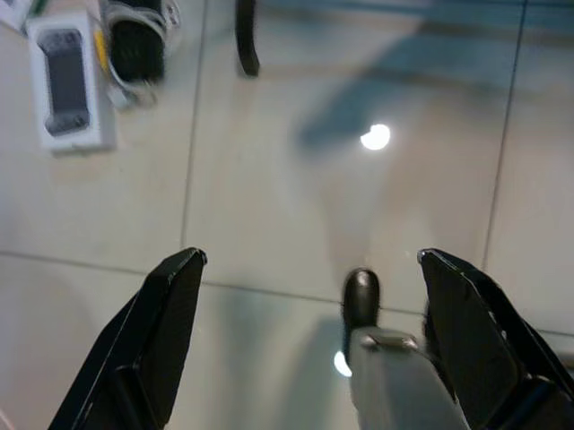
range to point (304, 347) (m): 0.697
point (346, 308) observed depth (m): 0.669
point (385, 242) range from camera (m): 0.678
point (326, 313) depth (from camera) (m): 0.689
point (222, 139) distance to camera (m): 0.699
